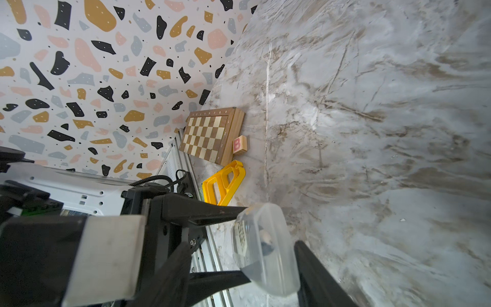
**How far is the chessboard at (212,130) displaced sideways from the gripper fingers (millimetres)? No need to be exact.**
left 75 mm

**What's the distance from my viewpoint to the chessboard at (212,130) (millimetres)? No need to be exact.**
415 mm

